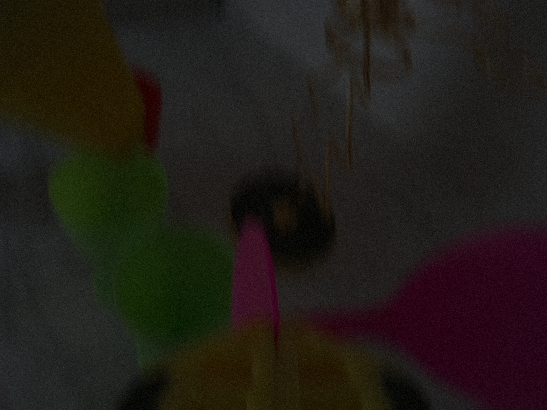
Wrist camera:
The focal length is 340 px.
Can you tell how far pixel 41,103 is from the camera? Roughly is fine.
0.07 m
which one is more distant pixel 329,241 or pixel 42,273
pixel 329,241
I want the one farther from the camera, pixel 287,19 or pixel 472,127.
pixel 287,19
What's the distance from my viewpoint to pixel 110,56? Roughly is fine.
0.09 m
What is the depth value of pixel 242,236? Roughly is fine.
0.13 m
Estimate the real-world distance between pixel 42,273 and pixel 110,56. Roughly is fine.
0.36 m
